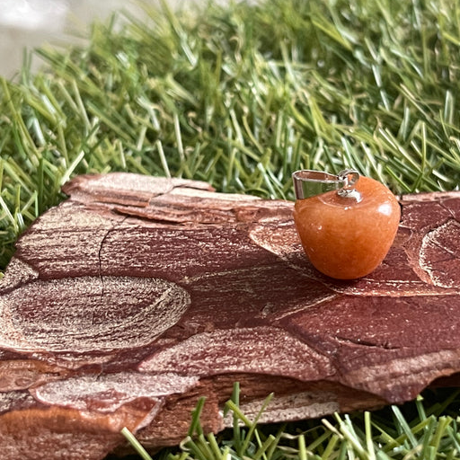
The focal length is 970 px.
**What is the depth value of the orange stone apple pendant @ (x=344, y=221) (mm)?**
135 millimeters.

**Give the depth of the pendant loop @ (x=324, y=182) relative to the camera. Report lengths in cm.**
Roughly 14.1 centimeters.

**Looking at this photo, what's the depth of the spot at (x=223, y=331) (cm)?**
Somewhere near 13.5 centimeters.

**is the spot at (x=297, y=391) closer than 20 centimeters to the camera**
yes

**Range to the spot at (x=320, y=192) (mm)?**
That's 142 millimeters.

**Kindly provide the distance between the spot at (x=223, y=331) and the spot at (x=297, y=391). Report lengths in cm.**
Estimated: 1.4 centimeters.

